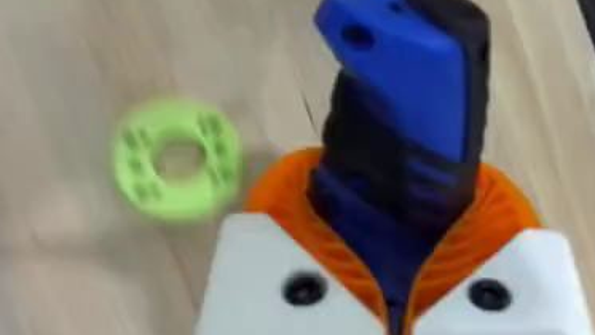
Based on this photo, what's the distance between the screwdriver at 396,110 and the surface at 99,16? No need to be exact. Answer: 349 mm
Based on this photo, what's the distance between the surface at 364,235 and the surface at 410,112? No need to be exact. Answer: 40 mm
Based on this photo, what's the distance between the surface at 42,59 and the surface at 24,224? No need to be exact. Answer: 113 mm
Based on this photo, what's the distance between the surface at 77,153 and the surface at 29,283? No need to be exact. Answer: 90 mm
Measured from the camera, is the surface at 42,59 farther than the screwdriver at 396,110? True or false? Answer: true
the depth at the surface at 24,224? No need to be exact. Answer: 421 mm
